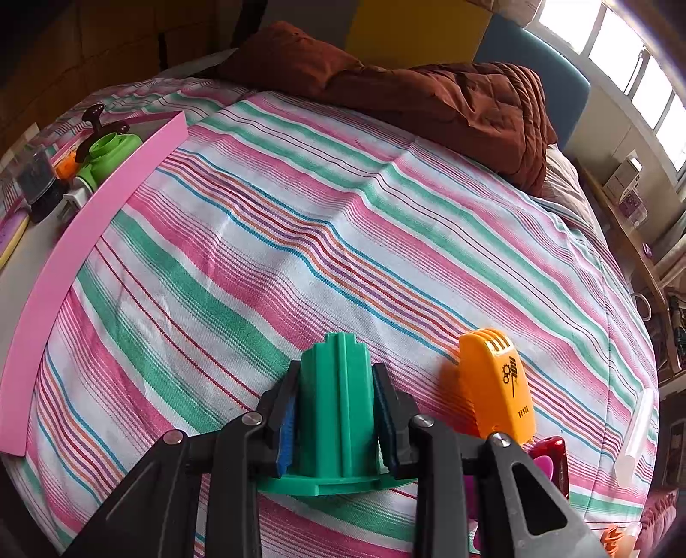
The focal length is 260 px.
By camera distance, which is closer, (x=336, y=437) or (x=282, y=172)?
(x=336, y=437)

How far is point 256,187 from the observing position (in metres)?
0.168

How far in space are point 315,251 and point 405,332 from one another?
6.8 cm

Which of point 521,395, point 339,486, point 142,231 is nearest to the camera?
point 339,486

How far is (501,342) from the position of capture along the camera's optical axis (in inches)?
4.67

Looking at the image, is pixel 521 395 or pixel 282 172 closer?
pixel 521 395

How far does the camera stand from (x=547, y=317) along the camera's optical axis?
0.561 ft

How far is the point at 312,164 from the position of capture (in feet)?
0.635

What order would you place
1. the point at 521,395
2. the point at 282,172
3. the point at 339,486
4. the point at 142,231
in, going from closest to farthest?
the point at 339,486, the point at 521,395, the point at 142,231, the point at 282,172

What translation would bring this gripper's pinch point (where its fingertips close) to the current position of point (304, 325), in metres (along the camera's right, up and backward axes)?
(-0.017, 0.024, -0.002)

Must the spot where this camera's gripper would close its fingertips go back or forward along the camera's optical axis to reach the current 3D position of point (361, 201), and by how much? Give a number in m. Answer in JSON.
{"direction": "forward", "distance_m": 0.049}

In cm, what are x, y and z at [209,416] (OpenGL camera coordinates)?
(-5.7, -5.2, -9.9)

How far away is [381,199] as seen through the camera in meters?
0.187

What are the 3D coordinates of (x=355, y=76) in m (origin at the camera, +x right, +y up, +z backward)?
(0.021, 0.263, -0.228)

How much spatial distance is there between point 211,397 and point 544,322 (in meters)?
0.238

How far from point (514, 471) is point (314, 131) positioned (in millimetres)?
283

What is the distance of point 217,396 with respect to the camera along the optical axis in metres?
0.105

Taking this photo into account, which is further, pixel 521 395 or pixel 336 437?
pixel 521 395

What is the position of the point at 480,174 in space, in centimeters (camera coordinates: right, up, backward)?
(16.7, 14.5, -24.9)

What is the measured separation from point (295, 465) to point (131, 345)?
0.098 m

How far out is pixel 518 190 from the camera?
264 millimetres

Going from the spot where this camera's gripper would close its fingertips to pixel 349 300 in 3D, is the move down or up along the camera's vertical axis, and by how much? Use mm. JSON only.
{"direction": "up", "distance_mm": 36}

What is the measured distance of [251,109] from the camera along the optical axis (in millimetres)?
224

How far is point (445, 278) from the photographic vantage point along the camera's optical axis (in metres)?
0.165

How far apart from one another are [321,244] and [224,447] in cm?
12.0

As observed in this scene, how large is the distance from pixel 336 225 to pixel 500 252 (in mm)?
144

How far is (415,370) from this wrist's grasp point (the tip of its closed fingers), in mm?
40
